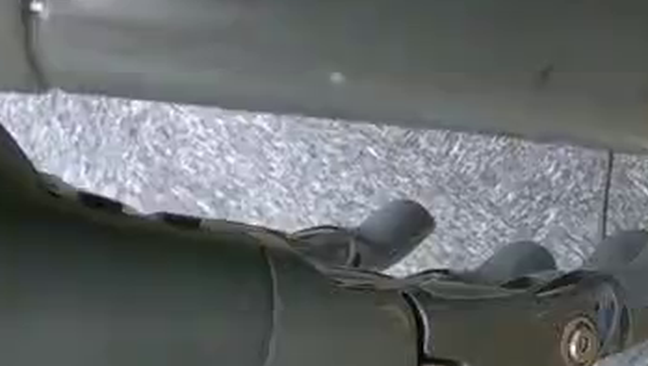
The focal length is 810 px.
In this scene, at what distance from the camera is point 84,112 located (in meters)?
1.15

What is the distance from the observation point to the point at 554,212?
30.20 inches

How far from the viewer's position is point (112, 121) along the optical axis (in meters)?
1.12

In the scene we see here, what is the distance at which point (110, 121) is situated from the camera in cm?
112.5
